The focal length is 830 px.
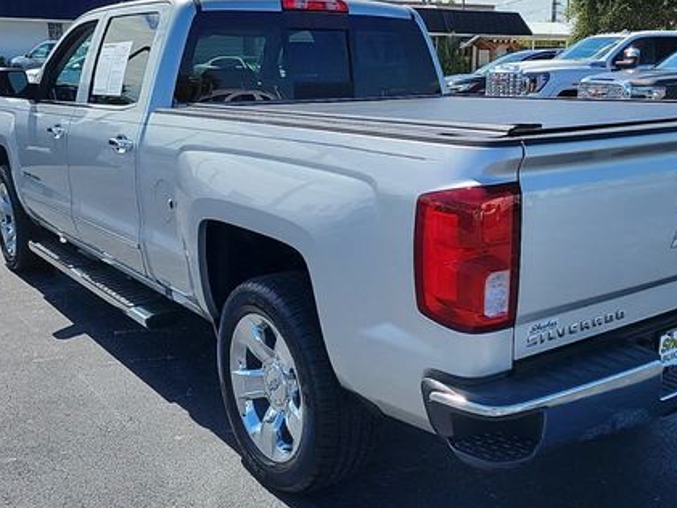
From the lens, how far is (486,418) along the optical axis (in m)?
2.39

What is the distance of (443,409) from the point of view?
8.12 feet

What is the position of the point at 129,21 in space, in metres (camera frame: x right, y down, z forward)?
(-1.17, -1.30, 4.74)

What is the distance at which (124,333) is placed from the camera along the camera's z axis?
5.44 m

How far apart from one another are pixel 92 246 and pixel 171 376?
1.01 meters

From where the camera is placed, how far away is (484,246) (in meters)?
2.39

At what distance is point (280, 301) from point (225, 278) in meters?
0.67

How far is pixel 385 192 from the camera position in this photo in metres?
2.59

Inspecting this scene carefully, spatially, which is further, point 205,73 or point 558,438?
point 205,73

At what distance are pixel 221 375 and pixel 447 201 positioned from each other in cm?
168

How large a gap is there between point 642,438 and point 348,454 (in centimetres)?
156

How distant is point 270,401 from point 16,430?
1407 millimetres

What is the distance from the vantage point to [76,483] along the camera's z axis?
11.7 feet

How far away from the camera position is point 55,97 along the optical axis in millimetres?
5605

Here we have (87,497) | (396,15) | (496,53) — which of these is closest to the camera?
(87,497)

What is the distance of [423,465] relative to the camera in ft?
12.1

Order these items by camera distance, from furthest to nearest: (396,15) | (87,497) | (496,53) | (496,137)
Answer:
(496,53) > (396,15) > (87,497) > (496,137)

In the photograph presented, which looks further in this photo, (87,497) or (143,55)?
(143,55)

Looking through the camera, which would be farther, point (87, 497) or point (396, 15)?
point (396, 15)

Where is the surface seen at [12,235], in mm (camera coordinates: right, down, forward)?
(-2603, -150, 6861)

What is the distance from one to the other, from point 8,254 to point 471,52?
124 feet

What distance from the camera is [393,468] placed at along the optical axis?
367cm

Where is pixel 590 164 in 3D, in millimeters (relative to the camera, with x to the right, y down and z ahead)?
(790, -279, 2565)
